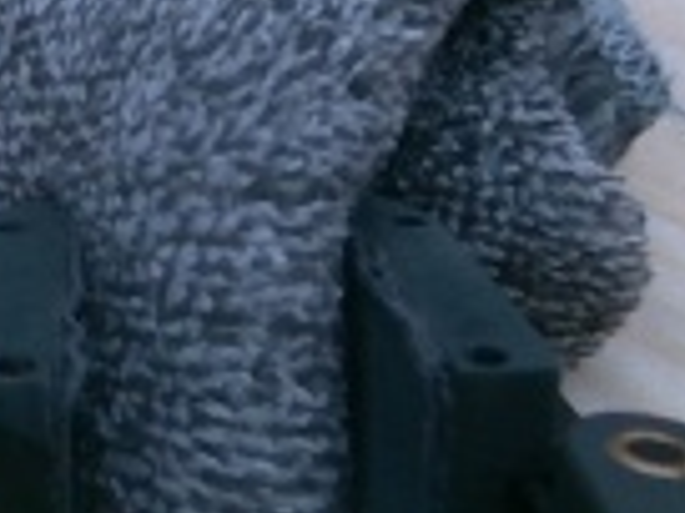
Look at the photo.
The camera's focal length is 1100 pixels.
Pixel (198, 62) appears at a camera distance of 91 mm.
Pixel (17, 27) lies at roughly 100 mm from the camera.
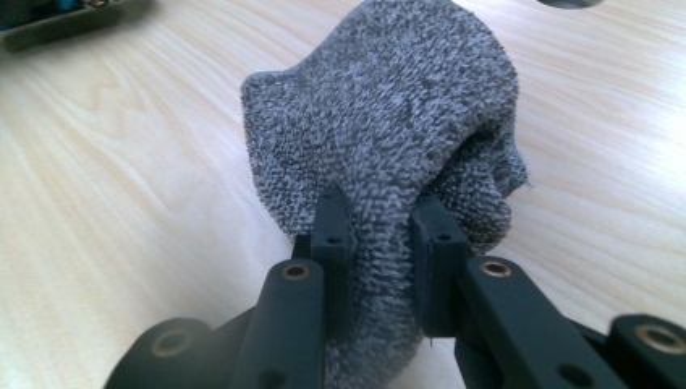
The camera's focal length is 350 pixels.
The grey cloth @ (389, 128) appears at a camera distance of 90 mm.
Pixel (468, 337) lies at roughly 68 mm from the camera.
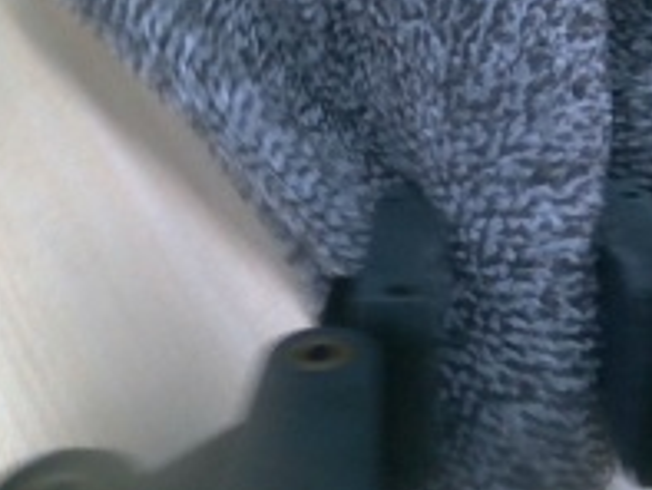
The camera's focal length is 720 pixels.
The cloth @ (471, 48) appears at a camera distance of 89 mm.
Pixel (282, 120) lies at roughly 102 mm from the camera.
